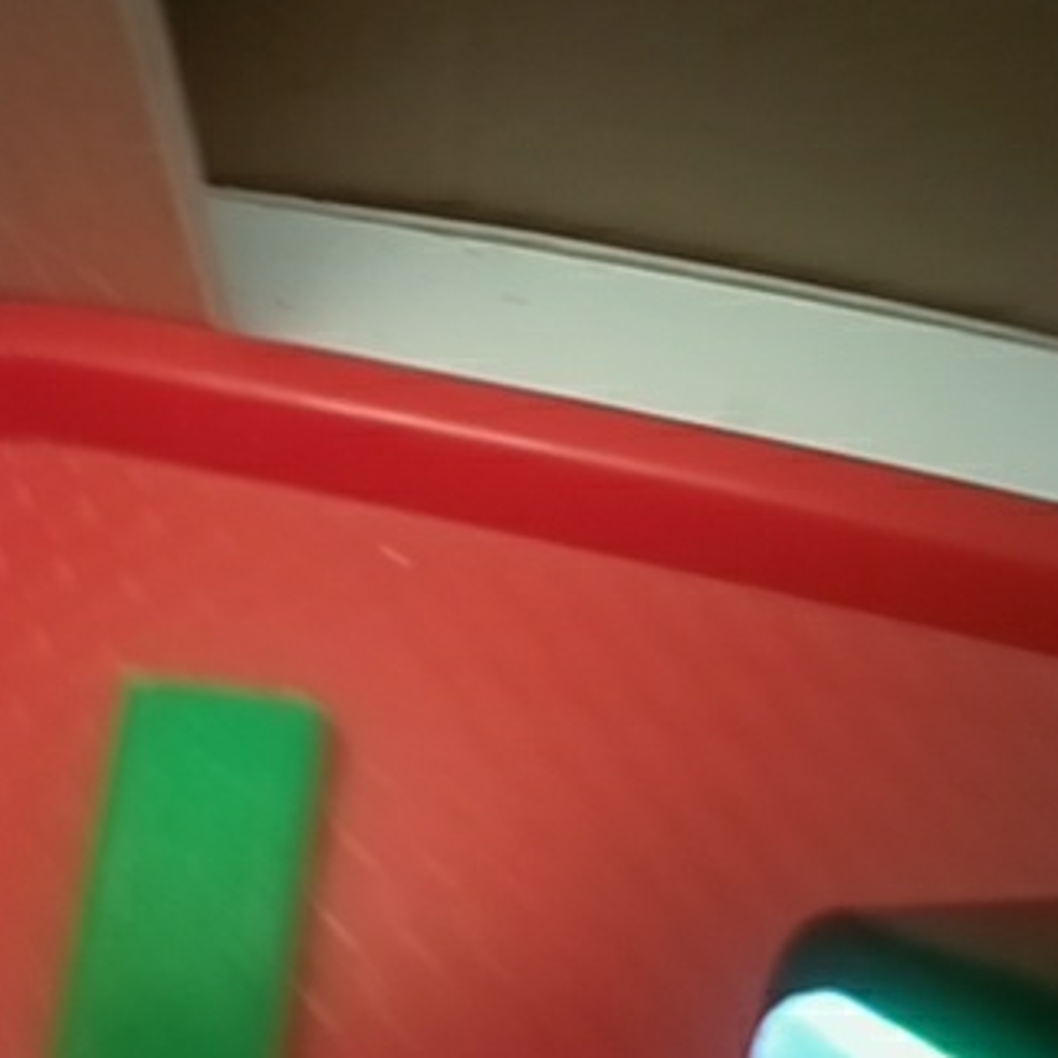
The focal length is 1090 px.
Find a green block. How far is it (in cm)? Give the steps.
Pixel: (179, 984)
Edges: (86, 899), (294, 930)
Size in pixels = √((294 - 86)² + (930 - 899)²) = 210 px
Actual size ≈ 2.8 cm
Depth = focal length × actual size / size in pixels = 1090 × 2.8 / 210 = 14.5 cm
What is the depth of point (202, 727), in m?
0.15
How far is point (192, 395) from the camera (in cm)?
16.2
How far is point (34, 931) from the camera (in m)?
0.15
